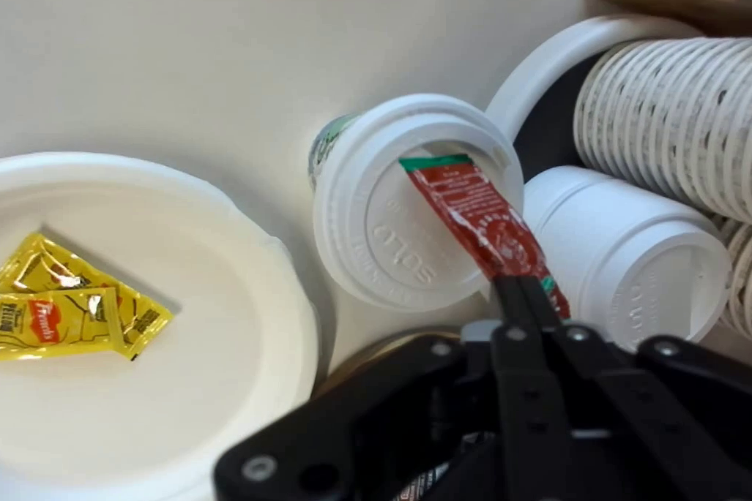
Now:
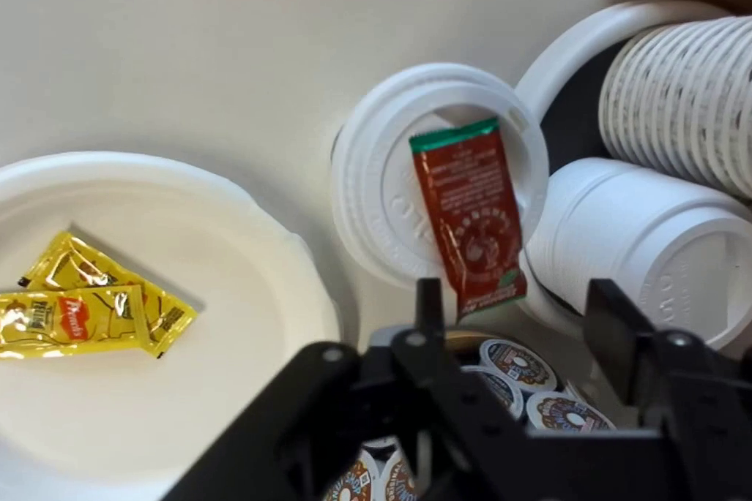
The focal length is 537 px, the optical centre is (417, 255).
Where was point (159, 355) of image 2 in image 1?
[133, 357]
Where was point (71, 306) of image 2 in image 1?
[42, 308]
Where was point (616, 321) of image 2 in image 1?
on the gripper
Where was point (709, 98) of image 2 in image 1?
[680, 117]
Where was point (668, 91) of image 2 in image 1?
[641, 107]
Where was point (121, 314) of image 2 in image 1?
[94, 317]
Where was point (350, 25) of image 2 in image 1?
[332, 29]
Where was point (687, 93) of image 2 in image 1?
[660, 111]
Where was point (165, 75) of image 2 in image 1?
[143, 75]
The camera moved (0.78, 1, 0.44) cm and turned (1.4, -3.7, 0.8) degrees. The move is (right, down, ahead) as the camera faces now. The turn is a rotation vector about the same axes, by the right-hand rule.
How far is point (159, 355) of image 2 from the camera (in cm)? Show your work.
Match in image 1: (133, 357)
Lens distortion: small
Without the rotation = (133, 357) rotated by (-1.4, 3.7, -0.8) degrees = (176, 371)
Disparity in x = 176 - 159 = 17 px
Pixels from centre = 176 - 417 = -241 px
Depth = (focal length · move right - pixels from centre · move ahead) / disparity = (537 · 0.78 - (-241) · 0.44) / 17 = (418.86 - (-106.04)) / 17 = 524.9 / 17 = 30.9 cm
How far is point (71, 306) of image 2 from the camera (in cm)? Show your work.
Match in image 1: (42, 308)
Lens distortion: small
Without the rotation = (42, 308) rotated by (-1.4, 3.7, -0.8) degrees = (91, 324)
Disparity in x = 91 - 71 = 20 px
Pixels from centre = 91 - 417 = -326 px
Depth = (focal length · move right - pixels from centre · move ahead) / disparity = (537 · 0.78 - (-326) · 0.44) / 20 = (418.86 - (-143.44)) / 20 = 562.3 / 20 = 28.1 cm
